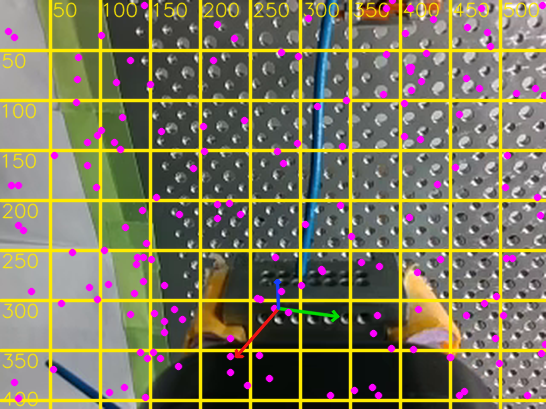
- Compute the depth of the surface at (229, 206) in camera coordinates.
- The surface at (229, 206) sits about 0.421 m away.
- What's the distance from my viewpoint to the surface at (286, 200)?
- I'd say 0.411 m.
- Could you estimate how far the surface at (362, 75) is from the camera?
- Close to 0.364 m.
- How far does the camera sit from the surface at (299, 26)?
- Roughly 0.359 m.
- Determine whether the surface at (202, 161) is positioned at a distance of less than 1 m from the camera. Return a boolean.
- True
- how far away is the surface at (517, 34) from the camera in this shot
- Maybe 0.337 m.
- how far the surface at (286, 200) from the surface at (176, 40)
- Around 0.143 m, point to point.
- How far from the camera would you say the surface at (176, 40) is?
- Estimated at 0.377 m.
